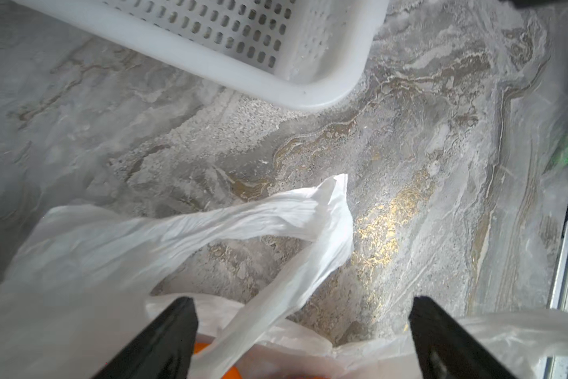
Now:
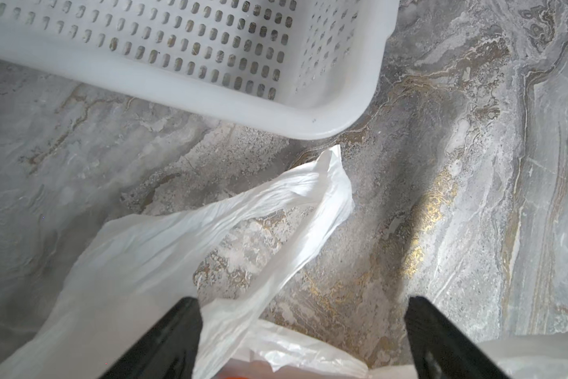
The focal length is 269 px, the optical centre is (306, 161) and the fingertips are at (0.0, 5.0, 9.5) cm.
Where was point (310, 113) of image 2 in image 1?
[301, 87]
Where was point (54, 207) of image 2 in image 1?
[40, 164]
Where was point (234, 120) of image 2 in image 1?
[230, 87]
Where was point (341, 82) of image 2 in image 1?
[332, 65]
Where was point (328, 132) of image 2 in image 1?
[316, 105]
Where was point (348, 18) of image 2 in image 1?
[343, 9]
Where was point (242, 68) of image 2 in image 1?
[239, 51]
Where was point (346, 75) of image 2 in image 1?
[337, 59]
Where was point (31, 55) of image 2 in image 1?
out of view
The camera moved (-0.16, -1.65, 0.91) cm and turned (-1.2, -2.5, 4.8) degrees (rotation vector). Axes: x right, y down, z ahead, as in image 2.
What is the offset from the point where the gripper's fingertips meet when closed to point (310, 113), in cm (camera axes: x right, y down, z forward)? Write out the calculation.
Same point in image 1: (301, 87)
Lens distortion: small
Without the rotation = (301, 87) rotated by (1.2, 2.5, -4.8) degrees = (306, 81)
Shift in y = 81 - 113 = -32 px
Pixels from centre = 81 - 161 = -80 px
Depth = (focal length · move down - pixels from centre · move ahead) / shift = (269 · (-1.65) - (-80) · 0.91) / (-32) = (-443.85 - (-72.8)) / (-32) = -371.05 / (-32) = 11.6 cm
Right of the camera ≈ 0.2 cm
Down from the camera ≈ -1.9 cm
From the fingertips = (right, down, depth) - fingertips = (0.2, -1.9, 11.6) - (0.0, 5.0, 9.5) = (0.2, -6.9, 2.1) cm
If I closed now, would that point be between the fingertips? no
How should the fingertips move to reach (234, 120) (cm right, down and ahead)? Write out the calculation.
Same point in image 1: (230, 87)
Lens distortion: small
Without the rotation = (230, 87) rotated by (1.2, 2.5, -4.8) degrees = (236, 88)
Shift in y = 88 - 120 = -32 px
Pixels from centre = 88 - 161 = -73 px
Depth = (focal length · move down - pixels from centre · move ahead) / shift = (269 · (-1.65) - (-73) · 0.91) / (-32) = (-443.85 - (-66.43)) / (-32) = -377.42 / (-32) = 11.8 cm
Right of the camera = (x - centre x) · depth / focal length = (234 - 306) · 11.8 / 269 = -3.2 cm
Down from the camera = (y - centre y) · depth / focal length = (120 - 161) · 11.8 / 269 = -1.8 cm
From the fingertips = (right, down, depth) - fingertips = (-3.2, -1.8, 11.8) - (0.0, 5.0, 9.5) = (-3.2, -6.8, 2.3) cm
If I closed now, would that point be between the fingertips? no
